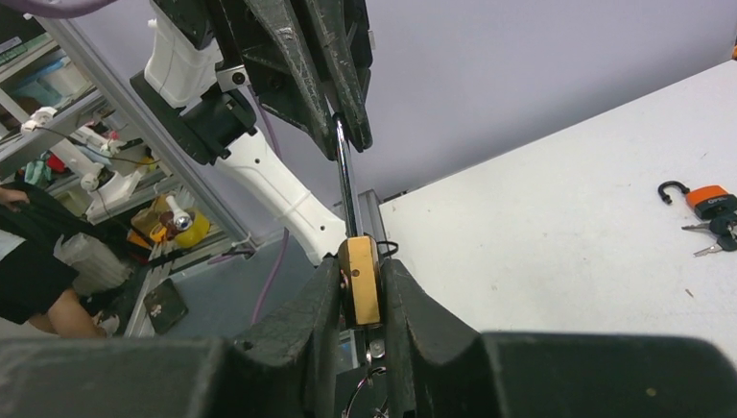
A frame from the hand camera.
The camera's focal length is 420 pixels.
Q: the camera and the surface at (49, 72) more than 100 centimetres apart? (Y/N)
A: Y
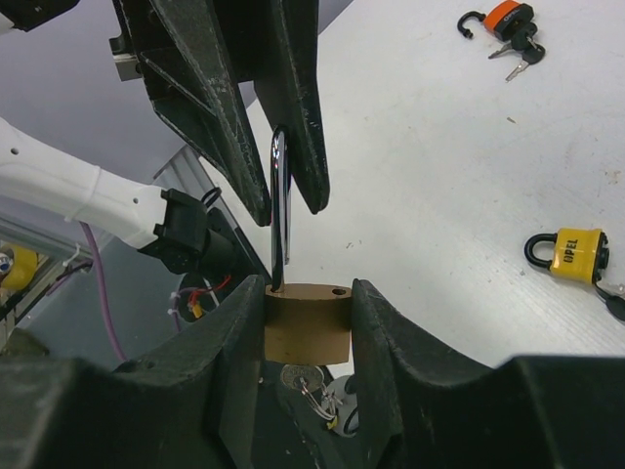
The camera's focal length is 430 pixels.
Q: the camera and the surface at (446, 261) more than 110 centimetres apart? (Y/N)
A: N
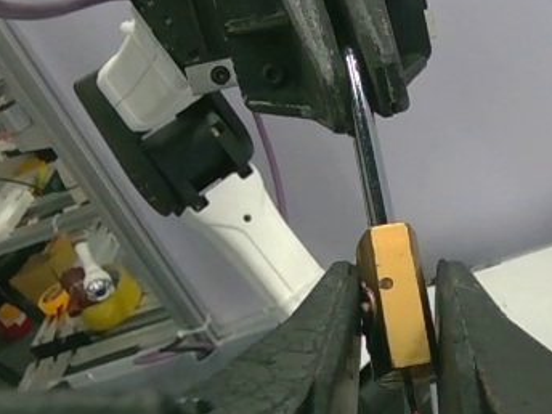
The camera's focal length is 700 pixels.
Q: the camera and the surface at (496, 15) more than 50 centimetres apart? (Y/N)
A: Y
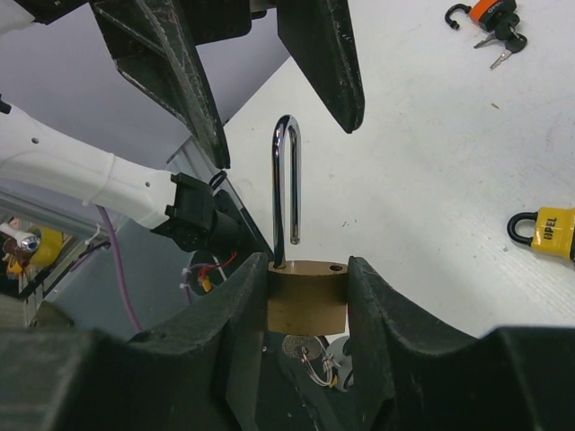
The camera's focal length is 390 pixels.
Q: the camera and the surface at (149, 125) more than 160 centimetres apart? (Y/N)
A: N
